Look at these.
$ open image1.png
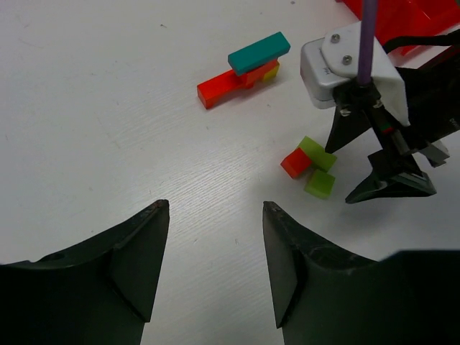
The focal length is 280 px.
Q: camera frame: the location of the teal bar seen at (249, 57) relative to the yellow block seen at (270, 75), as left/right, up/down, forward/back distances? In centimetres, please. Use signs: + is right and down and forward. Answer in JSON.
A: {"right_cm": -3.4, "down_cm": -0.2, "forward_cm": -5.2}
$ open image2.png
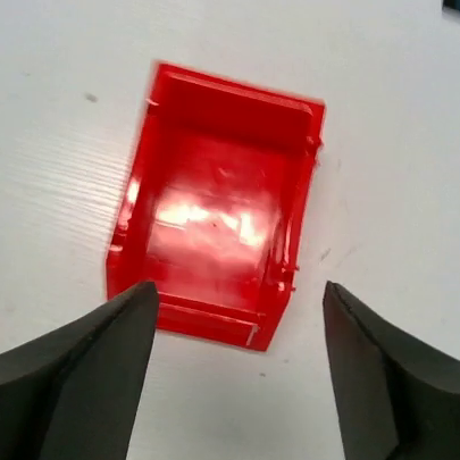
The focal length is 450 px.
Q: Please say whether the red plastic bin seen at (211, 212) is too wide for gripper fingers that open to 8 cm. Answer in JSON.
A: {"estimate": true}
